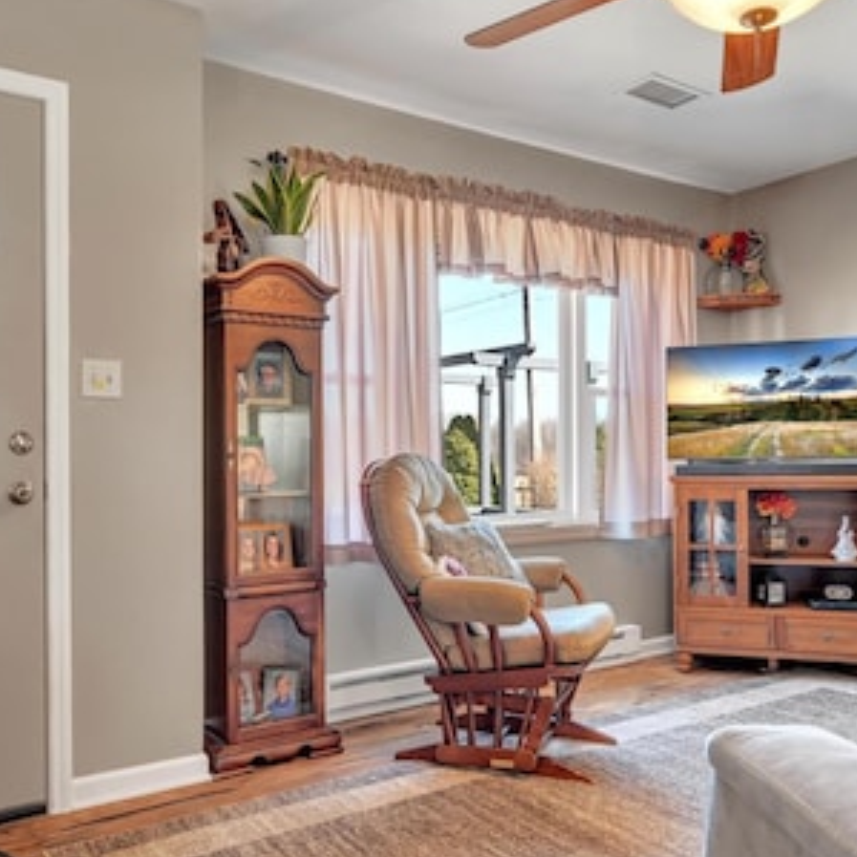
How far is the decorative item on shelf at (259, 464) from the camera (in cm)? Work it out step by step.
Edges: (256, 436), (256, 492)
Physical span ≈ 20.4 cm
Span in the image = 492 - 436 = 56 px
Focal length ≈ 850 px
Depth = focal length · physical span / span in the image = 850 · 20.4 / 56 = 309.6 cm
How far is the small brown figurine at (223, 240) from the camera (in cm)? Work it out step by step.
Edges: (213, 200), (235, 271)
Physical span ≈ 26.8 cm
Span in the image = √((235 - 213)² + (271 - 200)²) = 74 px
Depth = focal length · physical span / span in the image = 850 · 26.8 / 74 = 307.8 cm
